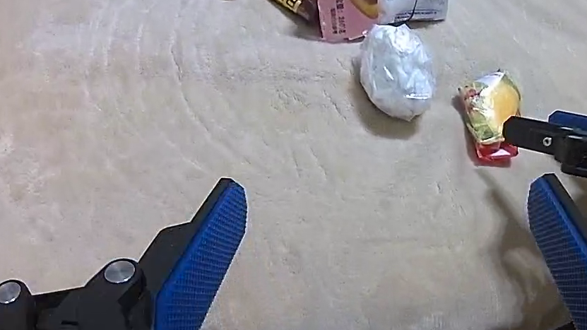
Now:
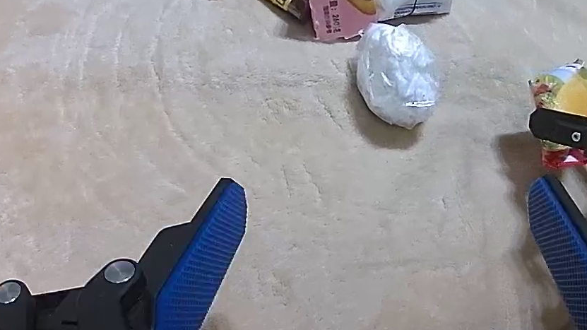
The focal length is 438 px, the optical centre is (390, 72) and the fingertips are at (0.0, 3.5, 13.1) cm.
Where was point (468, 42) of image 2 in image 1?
[461, 46]
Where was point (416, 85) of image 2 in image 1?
[415, 80]
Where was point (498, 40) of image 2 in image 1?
[488, 46]
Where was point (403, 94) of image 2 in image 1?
[404, 87]
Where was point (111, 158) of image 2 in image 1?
[133, 137]
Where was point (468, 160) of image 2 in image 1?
[461, 150]
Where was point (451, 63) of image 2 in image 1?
[445, 65]
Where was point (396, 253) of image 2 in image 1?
[395, 231]
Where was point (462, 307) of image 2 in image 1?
[455, 283]
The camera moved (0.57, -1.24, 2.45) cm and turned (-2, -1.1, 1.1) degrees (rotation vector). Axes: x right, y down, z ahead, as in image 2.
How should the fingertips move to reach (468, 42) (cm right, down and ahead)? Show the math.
Same point in image 1: (461, 46)
Lens distortion: small
With the camera's turn undone = (461, 46) rotated by (2, 1.1, -1.1) degrees = (469, 29)
Shift in y = 29 - 42 = -13 px
Pixels from centre = 29 - 72 = -43 px
Depth = (focal length · move down - pixels from centre · move ahead) / shift = (438 · (-1.24) - (-43) · 2.45) / (-13) = (-543.12 - (-105.35)) / (-13) = -437.77 / (-13) = 33.7 cm
Right of the camera = (x - centre x) · depth / focal length = (468 - 390) · 33.7 / 438 = 6.0 cm
Down from the camera = (y - centre y) · depth / focal length = (42 - 72) · 33.7 / 438 = -2.3 cm
From the fingertips = (right, down, depth) - fingertips = (6.0, -2.3, 33.7) - (0.0, 3.5, 13.1) = (6.0, -5.8, 20.6) cm
Between the fingers? no
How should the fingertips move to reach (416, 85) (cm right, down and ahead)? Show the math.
Same point in image 1: (415, 80)
Lens distortion: small
With the camera's turn undone = (415, 80) rotated by (2, 1.1, -1.1) degrees = (423, 64)
Shift in y = 64 - 85 = -21 px
Pixels from centre = 64 - 72 = -8 px
Depth = (focal length · move down - pixels from centre · move ahead) / shift = (438 · (-1.24) - (-8) · 2.45) / (-21) = (-543.12 - (-19.6)) / (-21) = -523.52 / (-21) = 24.9 cm
Right of the camera = (x - centre x) · depth / focal length = (416 - 390) · 24.9 / 438 = 1.5 cm
Down from the camera = (y - centre y) · depth / focal length = (85 - 72) · 24.9 / 438 = 0.7 cm
From the fingertips = (right, down, depth) - fingertips = (1.5, 0.7, 24.9) - (0.0, 3.5, 13.1) = (1.5, -2.8, 11.8) cm
Between the fingers? no
